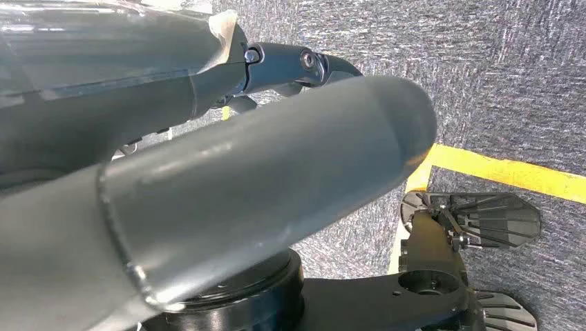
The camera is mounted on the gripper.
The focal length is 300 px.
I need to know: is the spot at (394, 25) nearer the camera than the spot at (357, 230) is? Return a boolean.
true
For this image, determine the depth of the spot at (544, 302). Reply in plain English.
Somewhere near 48.0 centimeters.
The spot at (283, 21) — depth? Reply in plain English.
75.8 centimeters, roughly.
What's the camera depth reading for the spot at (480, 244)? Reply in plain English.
It's roughly 51.1 centimeters from the lens.
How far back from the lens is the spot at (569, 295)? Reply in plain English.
I'd estimate 45.9 centimeters.
